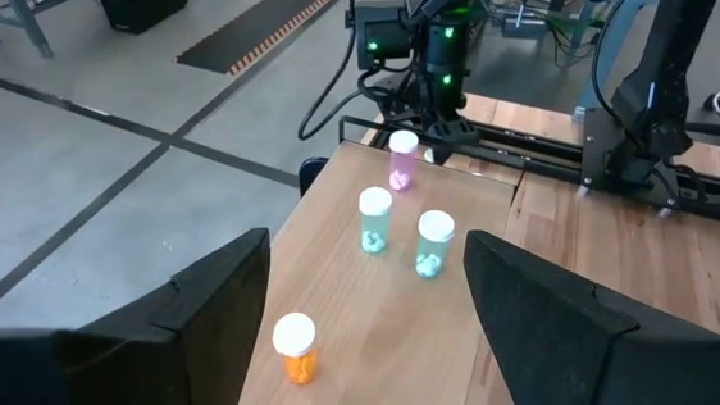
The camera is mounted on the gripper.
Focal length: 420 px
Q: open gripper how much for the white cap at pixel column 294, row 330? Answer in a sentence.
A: The breadth of the white cap at pixel column 294, row 330 is about 2.6 cm.
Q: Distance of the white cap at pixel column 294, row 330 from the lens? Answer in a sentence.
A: In this image, the depth of the white cap at pixel column 294, row 330 is roughly 26.2 cm.
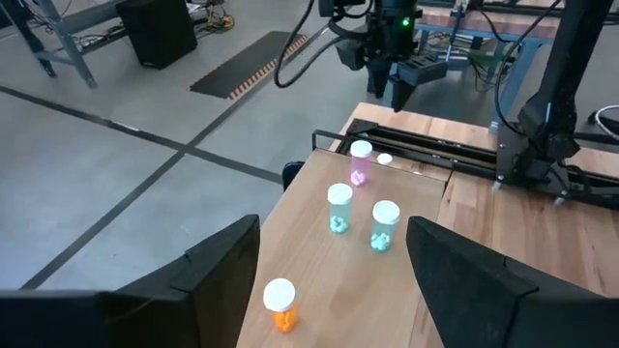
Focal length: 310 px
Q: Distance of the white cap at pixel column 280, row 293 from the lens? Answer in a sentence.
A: In this image, the depth of the white cap at pixel column 280, row 293 is roughly 26.1 cm.
